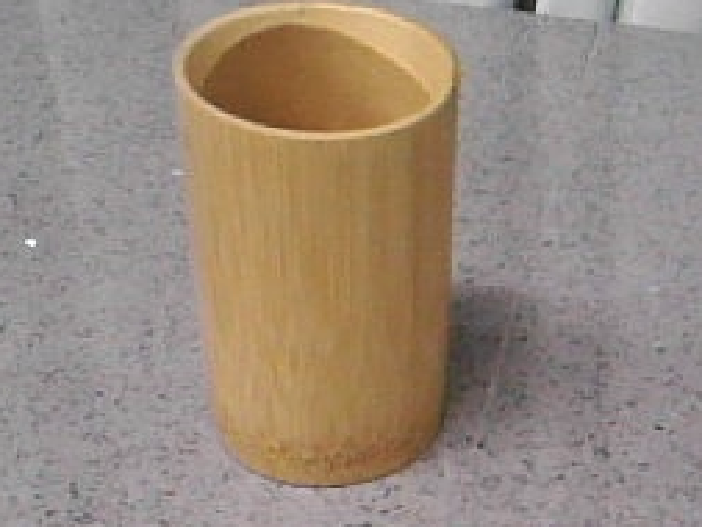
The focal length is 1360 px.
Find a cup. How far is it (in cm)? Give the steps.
Pixel: (314, 104)
Opposite edges: (316, 1), (316, 484)
Span in pixels = 484 - 1 = 483 px
Physical span: about 14.8 cm
Distance = focal length * physical span / span in pixels = 1360 * 14.8 / 483 = 41.7 cm
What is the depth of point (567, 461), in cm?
44.8
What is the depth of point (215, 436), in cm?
44.8
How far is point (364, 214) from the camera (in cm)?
37.2
